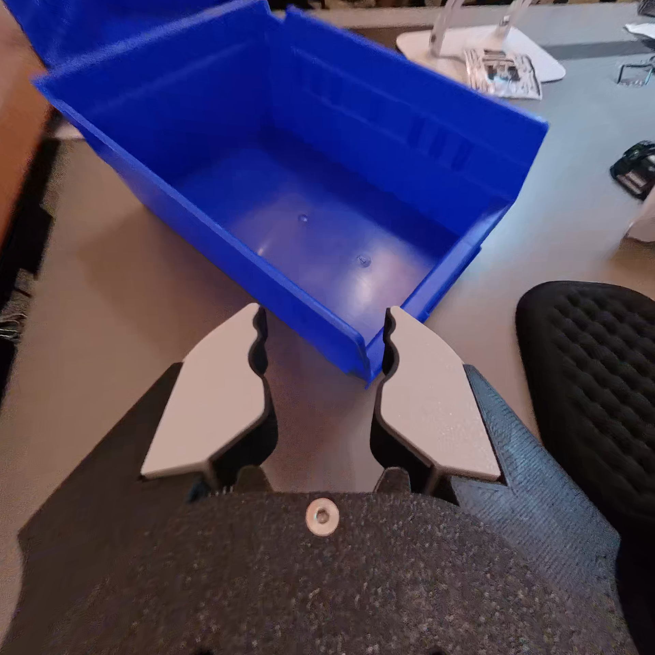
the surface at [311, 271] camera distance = 250 millimetres
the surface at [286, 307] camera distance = 167 millimetres
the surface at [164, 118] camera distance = 247 millimetres
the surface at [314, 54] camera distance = 252 millimetres
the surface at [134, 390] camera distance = 201 millimetres
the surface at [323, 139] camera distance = 304 millimetres
